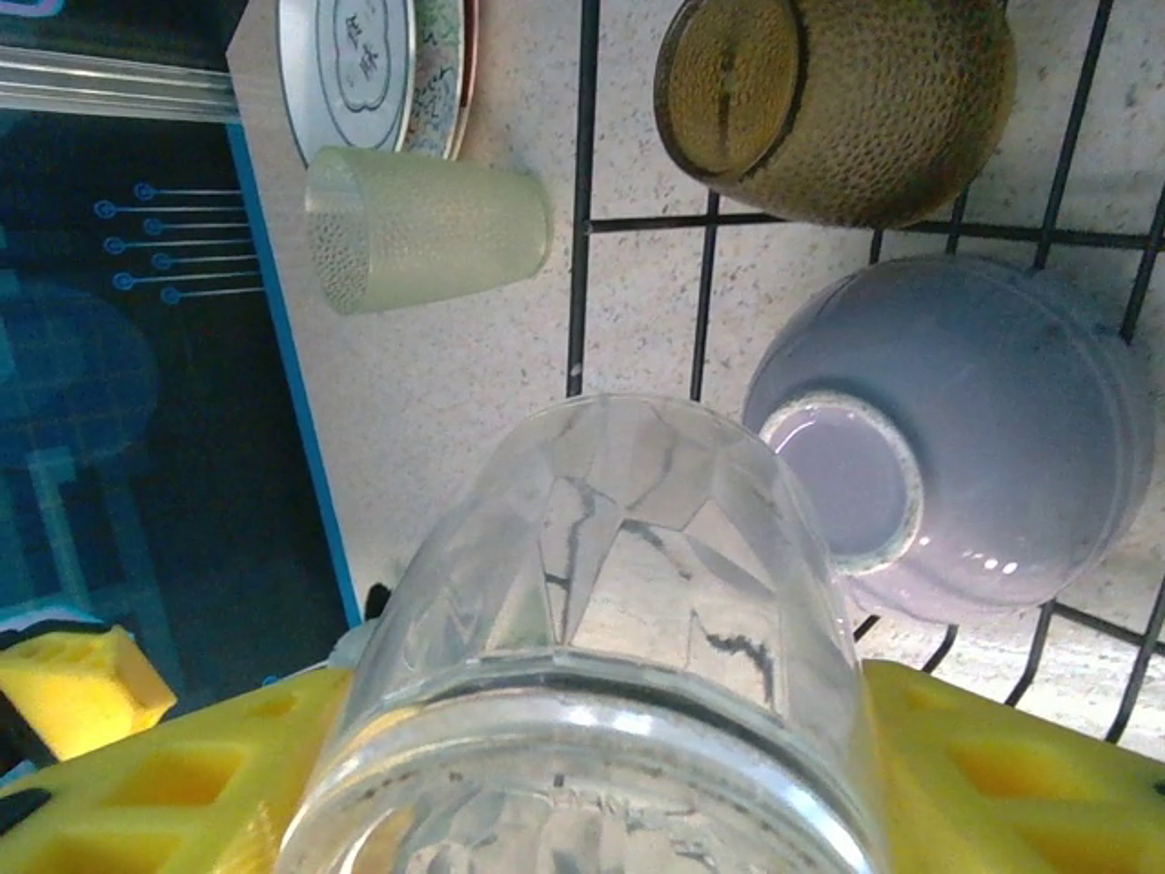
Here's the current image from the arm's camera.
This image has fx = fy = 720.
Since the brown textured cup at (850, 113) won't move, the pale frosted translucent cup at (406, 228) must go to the right in the image to meet it.
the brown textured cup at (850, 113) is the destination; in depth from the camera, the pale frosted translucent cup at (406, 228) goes closer
